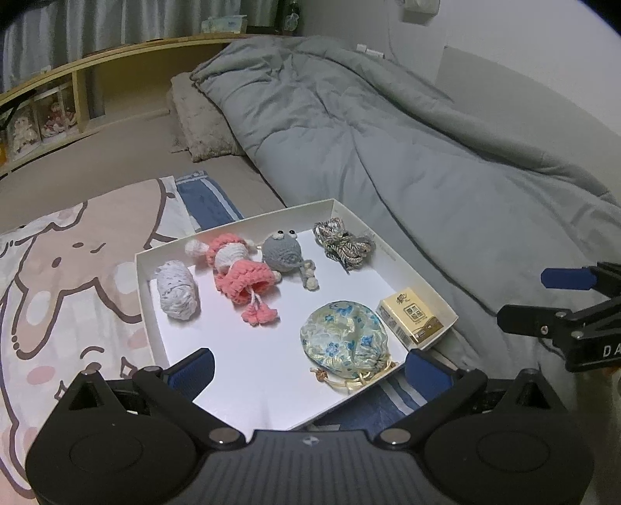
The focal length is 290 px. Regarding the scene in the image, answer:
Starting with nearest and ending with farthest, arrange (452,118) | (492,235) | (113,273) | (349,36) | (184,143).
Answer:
(492,235), (113,273), (452,118), (184,143), (349,36)

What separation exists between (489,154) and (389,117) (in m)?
0.243

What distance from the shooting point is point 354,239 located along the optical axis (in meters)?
0.399

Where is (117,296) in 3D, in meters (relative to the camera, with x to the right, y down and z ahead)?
(-0.262, 0.018, 0.332)

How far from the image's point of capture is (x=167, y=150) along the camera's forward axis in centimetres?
68.6

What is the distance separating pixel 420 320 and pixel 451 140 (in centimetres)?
47.6

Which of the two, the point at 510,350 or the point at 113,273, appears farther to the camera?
the point at 113,273

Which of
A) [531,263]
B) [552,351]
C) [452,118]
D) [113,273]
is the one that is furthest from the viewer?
[452,118]

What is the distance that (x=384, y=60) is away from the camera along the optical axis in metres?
0.666

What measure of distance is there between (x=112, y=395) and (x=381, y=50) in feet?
3.940

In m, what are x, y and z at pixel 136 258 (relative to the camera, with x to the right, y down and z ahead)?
(-0.219, -0.032, 0.319)

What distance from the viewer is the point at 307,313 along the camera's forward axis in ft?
1.154

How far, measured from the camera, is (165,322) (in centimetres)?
31.7

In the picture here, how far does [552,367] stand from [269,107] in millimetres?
708

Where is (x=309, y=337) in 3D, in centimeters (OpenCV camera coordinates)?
(-0.1, 5.7, 30.5)

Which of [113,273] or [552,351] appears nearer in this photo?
[552,351]

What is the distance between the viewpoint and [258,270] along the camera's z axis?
329mm

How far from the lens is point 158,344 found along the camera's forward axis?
27.8 centimetres

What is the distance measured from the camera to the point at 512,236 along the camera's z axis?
31.2cm

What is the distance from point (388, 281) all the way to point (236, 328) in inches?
8.56

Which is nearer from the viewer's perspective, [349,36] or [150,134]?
[150,134]

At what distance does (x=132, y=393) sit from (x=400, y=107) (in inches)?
29.98

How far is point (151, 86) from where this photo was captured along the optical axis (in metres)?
0.886
